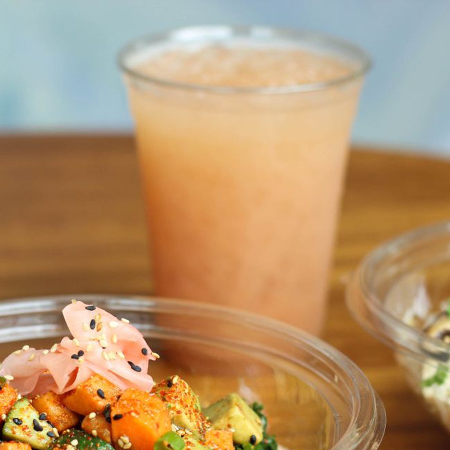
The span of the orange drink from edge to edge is 111 mm.
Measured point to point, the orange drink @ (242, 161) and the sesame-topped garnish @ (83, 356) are 154 mm apart.
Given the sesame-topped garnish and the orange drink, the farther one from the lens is the orange drink.
